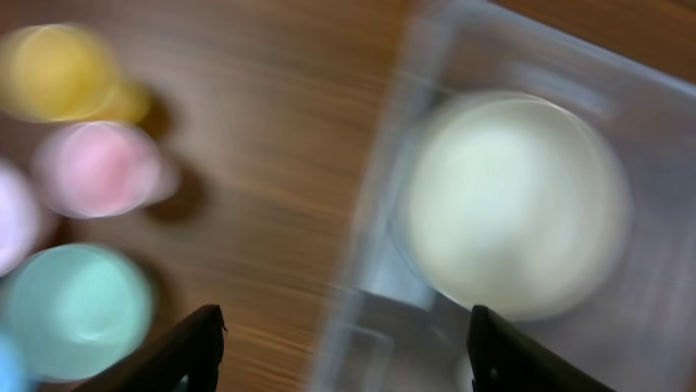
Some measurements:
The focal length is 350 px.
If the gripper were to line up with the pink cup seen at (104, 174), would it shift left or right?
a) right b) left
b

If the gripper were to line up with the green bowl seen at (78, 306), would it shift left or right?
a) right b) left
b

